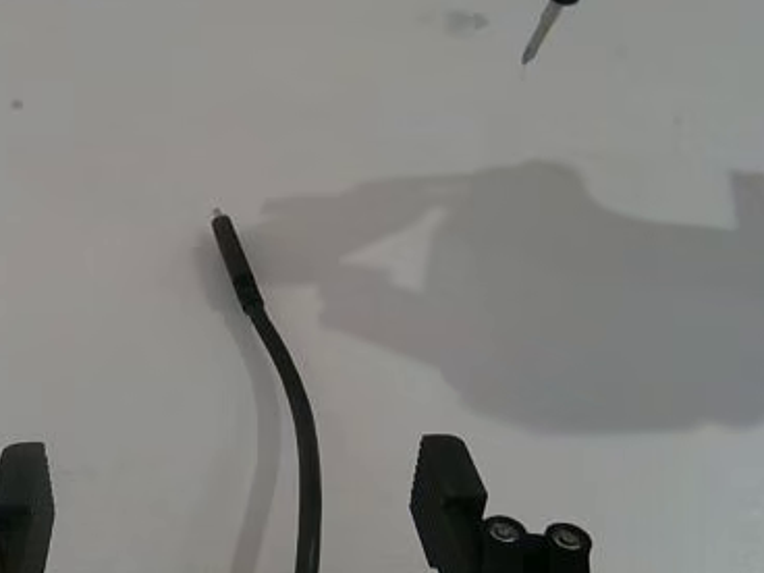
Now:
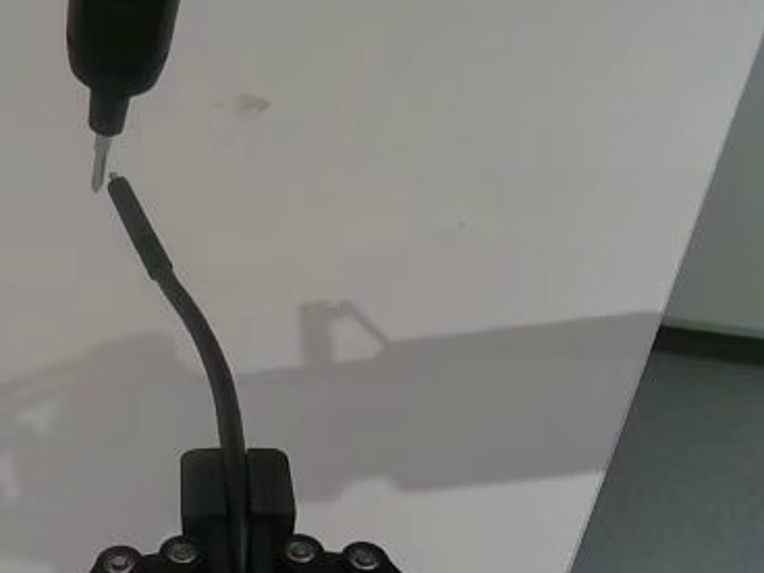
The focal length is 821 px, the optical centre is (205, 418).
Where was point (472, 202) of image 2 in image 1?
[757, 154]
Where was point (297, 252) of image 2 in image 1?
[532, 191]
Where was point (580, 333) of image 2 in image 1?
out of view
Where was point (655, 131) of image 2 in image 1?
out of view
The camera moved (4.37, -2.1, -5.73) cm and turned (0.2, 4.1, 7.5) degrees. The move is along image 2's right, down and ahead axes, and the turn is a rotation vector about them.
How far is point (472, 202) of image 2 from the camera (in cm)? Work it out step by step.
Same point in image 1: (757, 154)
Lens distortion: too large to triangulate
Depth by eye ≈ 35.7 cm
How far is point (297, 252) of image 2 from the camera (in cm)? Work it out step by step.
Same point in image 1: (532, 191)
Lens distortion: small
Corrected for the turn = (532, 191) rotated by (-0.2, -4.1, -7.5) degrees = (435, 164)
Parallax in x = 435 - 297 = 138 px
Pixels from centre = 435 - 205 = 230 px
Depth = (focal length * move right - pixels from centre * move ahead) / parallax = (821 * 4.37 - 230 * (-5.73)) / 138 = (3587.77 - (-1317.9)) / 138 = 4905.67 / 138 = 35.5 cm
